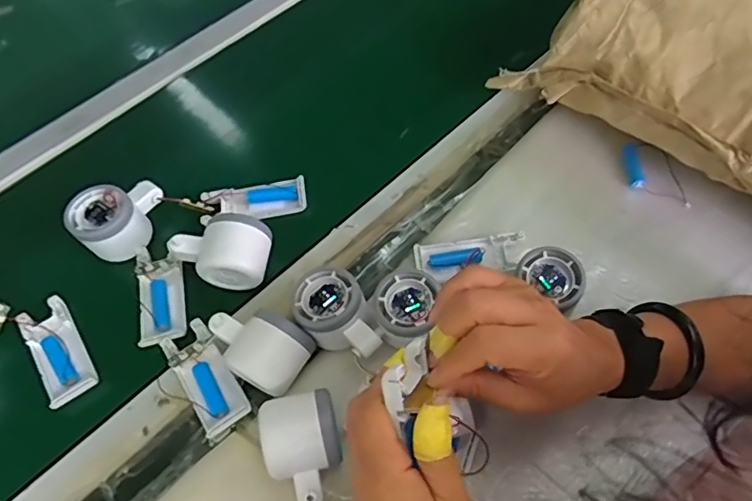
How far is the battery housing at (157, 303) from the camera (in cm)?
50.1
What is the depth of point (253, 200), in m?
0.538
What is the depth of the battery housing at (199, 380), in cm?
45.7
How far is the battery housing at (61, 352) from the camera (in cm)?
47.6
